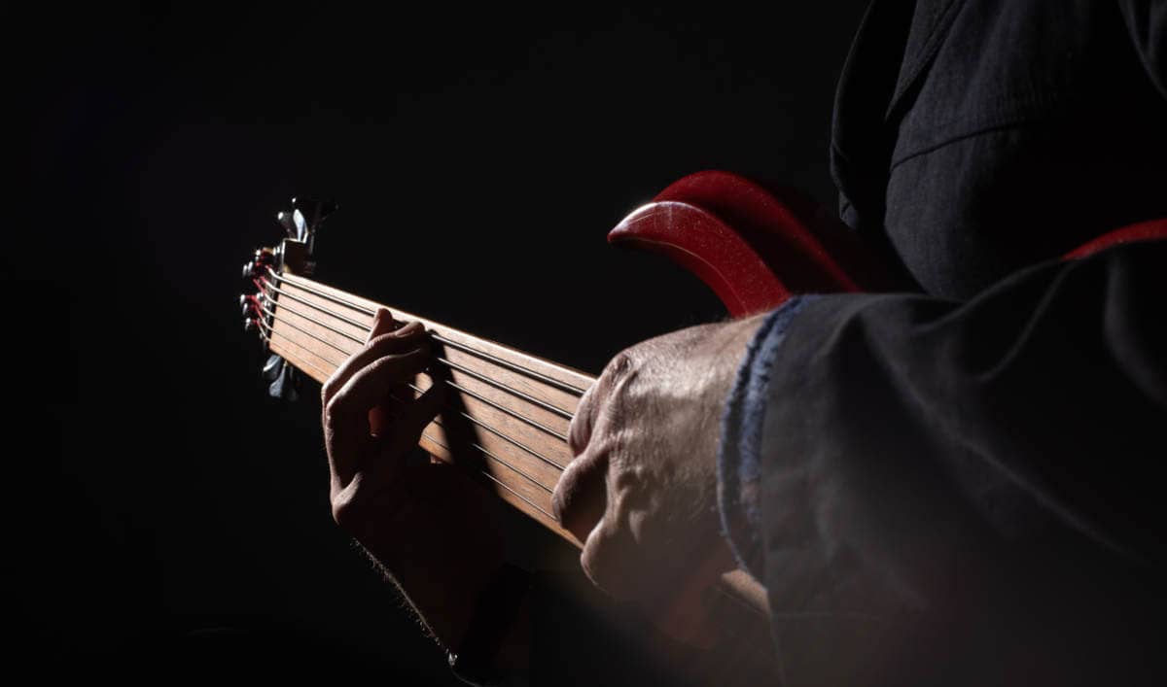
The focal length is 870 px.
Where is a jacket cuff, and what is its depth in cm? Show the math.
Pixel: (748, 440)
Edge pixels: (739, 564), (778, 307)
Apparent size = sqrt((778 - 739)^2 + (564 - 307)^2) = 260 px
Real size: about 12.0 cm
Distance = focal length * real size / apparent size = 870 * 12.0 / 260 = 40.2 cm
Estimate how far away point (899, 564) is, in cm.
34.9
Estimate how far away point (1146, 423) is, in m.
0.316
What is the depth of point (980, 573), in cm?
34.0
